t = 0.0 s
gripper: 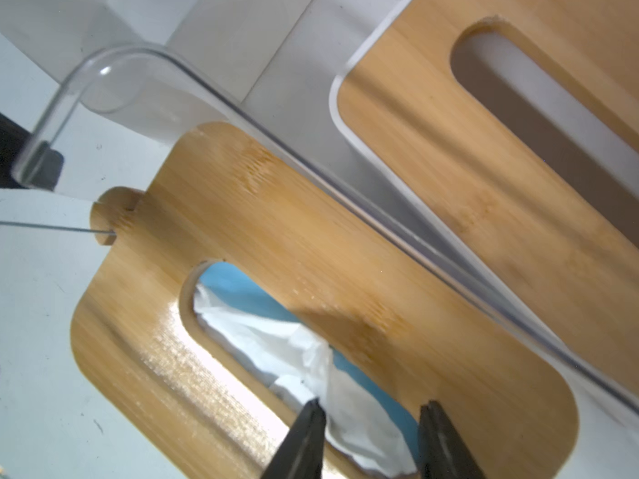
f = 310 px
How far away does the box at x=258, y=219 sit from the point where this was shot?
10.9 cm
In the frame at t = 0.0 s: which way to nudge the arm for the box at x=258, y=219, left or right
Left
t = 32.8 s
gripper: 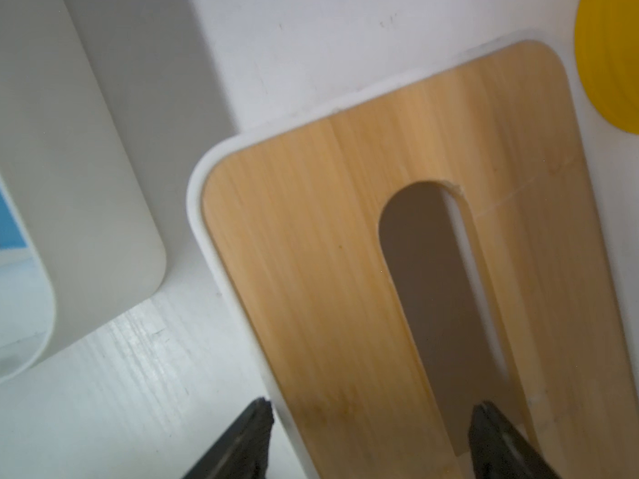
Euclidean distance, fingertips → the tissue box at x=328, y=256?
4.9 cm
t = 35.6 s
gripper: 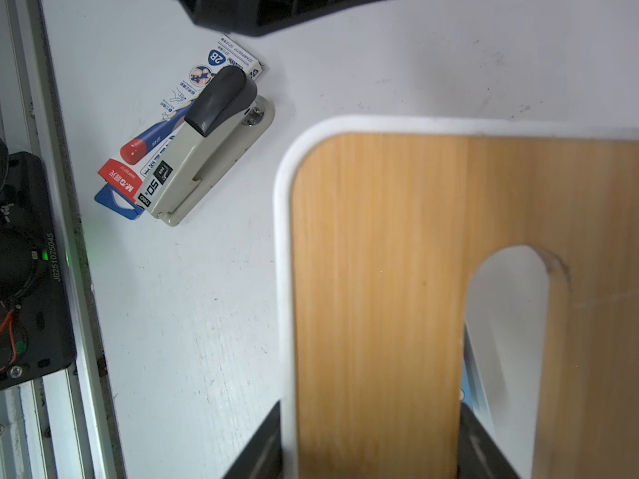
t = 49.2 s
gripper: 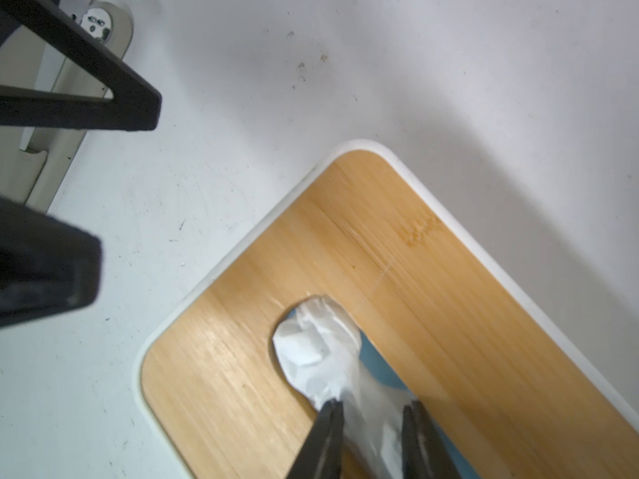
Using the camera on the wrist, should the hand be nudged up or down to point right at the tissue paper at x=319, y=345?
Up
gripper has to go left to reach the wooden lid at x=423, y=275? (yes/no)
No
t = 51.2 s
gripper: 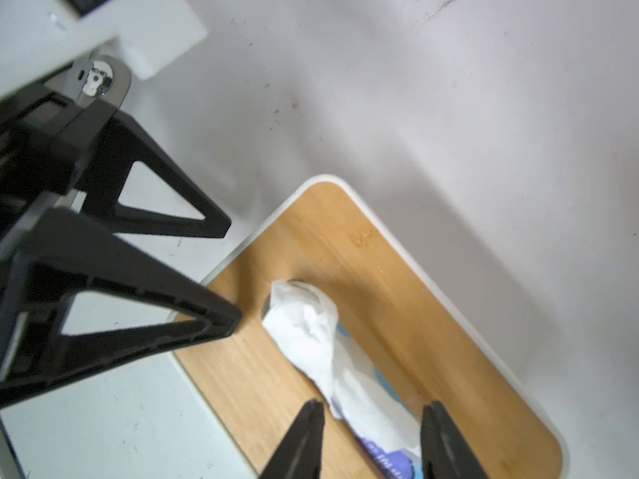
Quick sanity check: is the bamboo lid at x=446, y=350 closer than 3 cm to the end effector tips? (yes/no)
No
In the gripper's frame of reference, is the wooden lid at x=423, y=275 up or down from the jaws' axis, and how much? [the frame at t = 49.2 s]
3.7 cm up
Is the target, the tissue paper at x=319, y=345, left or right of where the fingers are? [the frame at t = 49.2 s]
Left
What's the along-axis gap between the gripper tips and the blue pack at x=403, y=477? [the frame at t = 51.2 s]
1.7 cm
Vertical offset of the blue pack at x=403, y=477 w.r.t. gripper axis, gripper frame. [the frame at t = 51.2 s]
6.2 cm down
